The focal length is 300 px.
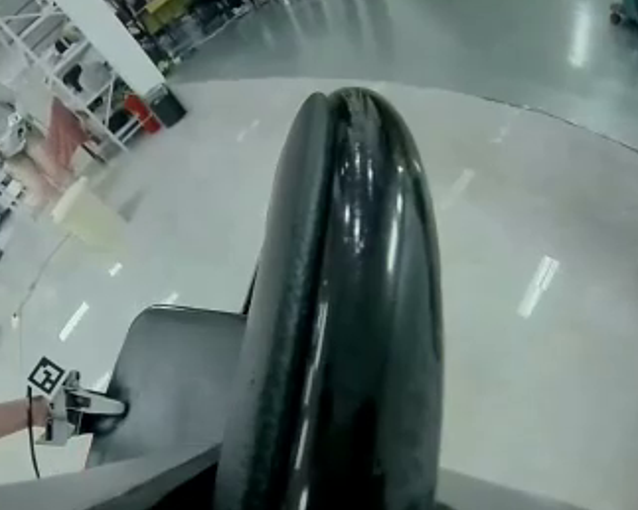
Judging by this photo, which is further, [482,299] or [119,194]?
[119,194]

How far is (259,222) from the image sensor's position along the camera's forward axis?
123.5 cm

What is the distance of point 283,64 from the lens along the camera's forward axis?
1.432m

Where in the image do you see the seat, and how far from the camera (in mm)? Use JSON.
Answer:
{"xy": [168, 372], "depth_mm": 431}

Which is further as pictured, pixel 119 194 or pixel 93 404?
pixel 119 194

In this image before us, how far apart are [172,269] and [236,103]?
1.169 metres

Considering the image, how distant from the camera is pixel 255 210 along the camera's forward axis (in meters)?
1.284

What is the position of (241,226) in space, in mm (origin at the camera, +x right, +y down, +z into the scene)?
(-327, -127, 1260)

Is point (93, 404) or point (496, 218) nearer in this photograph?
point (93, 404)

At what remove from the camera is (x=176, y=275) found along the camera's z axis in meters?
1.244

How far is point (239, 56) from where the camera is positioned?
71.54 inches

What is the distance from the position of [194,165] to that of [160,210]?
0.364m

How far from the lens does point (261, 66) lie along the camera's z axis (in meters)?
1.531

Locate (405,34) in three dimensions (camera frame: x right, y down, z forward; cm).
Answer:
(40.5, -98.1, 120.3)

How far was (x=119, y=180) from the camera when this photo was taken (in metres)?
2.166

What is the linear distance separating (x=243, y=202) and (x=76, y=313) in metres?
1.234

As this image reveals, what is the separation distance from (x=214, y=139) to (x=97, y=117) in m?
1.426

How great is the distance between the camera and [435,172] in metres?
1.063
